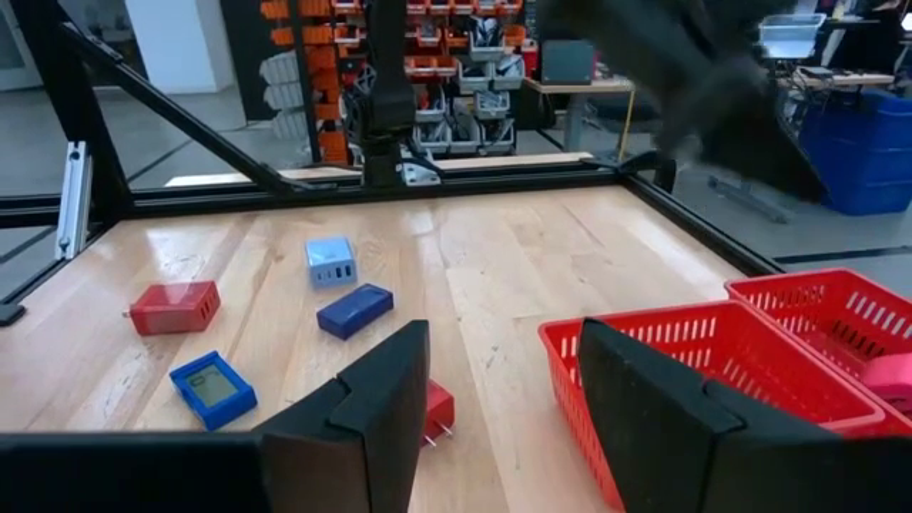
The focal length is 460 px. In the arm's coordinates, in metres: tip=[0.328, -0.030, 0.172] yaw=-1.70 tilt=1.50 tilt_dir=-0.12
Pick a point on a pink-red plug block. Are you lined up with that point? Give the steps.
Pink-red plug block: at (175, 307)
Where the gripper would land if lowered straight down: below the picture
Offset right in the picture ≈ -0.256 m
Offset up in the picture ≈ 0.245 m
Picture right, in the arm's axes = (cos(yaw), sin(yaw)) = (cos(-1.70), sin(-1.70)) = (-0.129, -0.992)
Picture up, in the arm's axes = (-sin(yaw), cos(yaw)) = (0.992, -0.129)
Move = offset right · picture right + offset up · picture up = -0.256 · (-0.129, -0.992) + 0.245 · (0.992, -0.129) = (0.276, 0.222) m
Target = tip + move = (0.328, -0.030) + (0.276, 0.222) = (0.604, 0.192) m
Length of the move = √(0.276² + 0.222²) = 0.354 m
Lined up (within 0.02 m)? 0.354 ≥ 0.02, so no
